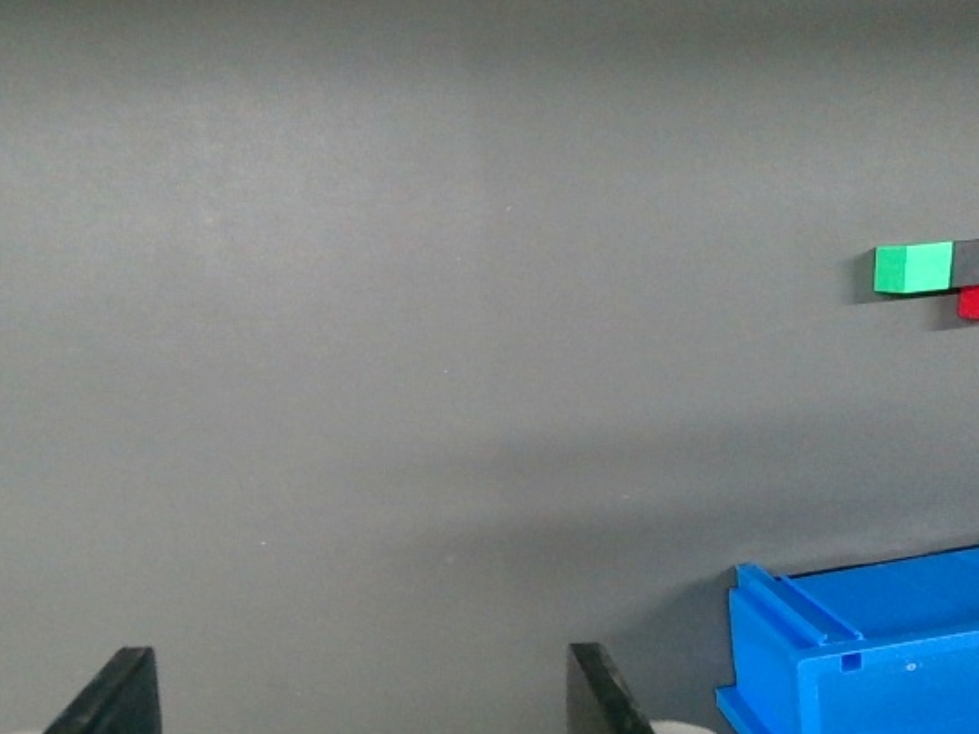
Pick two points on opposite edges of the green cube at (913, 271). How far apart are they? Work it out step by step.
True size: about 3.5 cm
Edge pixels: (913, 244), (913, 291)
Size in the image = 291 - 244 = 47 px
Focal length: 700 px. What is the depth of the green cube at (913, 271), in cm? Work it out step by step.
Distance from the camera = focal length * true size / size in the image = 700 * 3.5 / 47 = 52.1 cm
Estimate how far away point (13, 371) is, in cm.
56.6
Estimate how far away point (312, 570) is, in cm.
60.3
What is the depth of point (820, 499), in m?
0.593
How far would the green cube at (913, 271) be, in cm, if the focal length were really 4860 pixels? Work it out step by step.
Distance from the camera = focal length * true size / size in the image = 4860 * 3.5 / 47 = 361.9 cm
